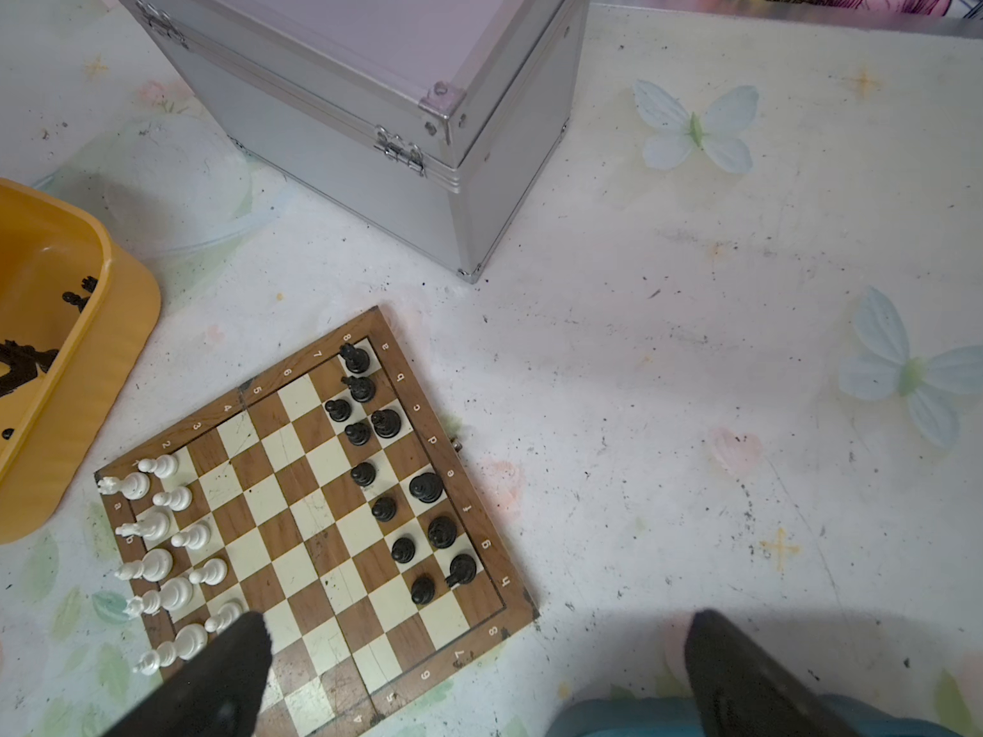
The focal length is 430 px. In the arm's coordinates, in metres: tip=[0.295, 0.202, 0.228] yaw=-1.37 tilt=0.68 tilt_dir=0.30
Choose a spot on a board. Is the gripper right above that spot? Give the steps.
Board: pixel (301, 514)
Spot straight below the gripper: (498, 535)
Gap right in the image ≈ -0.138 m
Gap up in the image ≈ 0.013 m
Image right, in the arm's axes = (cos(yaw), sin(yaw)) = (cos(-1.37), sin(-1.37)) = (0.199, -0.980)
Image up, in the arm's axes = (-sin(yaw), cos(yaw)) = (0.980, 0.199)
Move = gap right × image right + gap up × image up = -0.138 × (0.199, -0.980) + 0.013 × (0.980, 0.199) = (-0.015, 0.138) m
New position = tip + move = (0.295, 0.202) + (-0.015, 0.138) = (0.280, 0.340) m
Distance to move = √((-0.015)² + 0.138²) = 0.139 m
Lined up (within 0.02 m)? 0.139 ≥ 0.02, so no
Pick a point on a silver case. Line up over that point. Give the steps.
Silver case: pixel (381, 82)
Spot straight below the gripper: (498, 535)
Gap right in the image ≈ -0.046 m
Gap up in the image ≈ 0.200 m
Image right, in the arm's axes = (cos(yaw), sin(yaw)) = (cos(-1.37), sin(-1.37)) = (0.199, -0.980)
Image up, in the arm's axes = (-sin(yaw), cos(yaw)) = (0.980, 0.199)
Move = gap right × image right + gap up × image up = -0.046 × (0.199, -0.980) + 0.200 × (0.980, 0.199) = (0.187, 0.085) m
New position = tip + move = (0.295, 0.202) + (0.187, 0.085) = (0.482, 0.287) m
Distance to move = √(0.187² + 0.085²) = 0.205 m
Already lined up (within 0.02 m)? 0.205 ≥ 0.02, so no
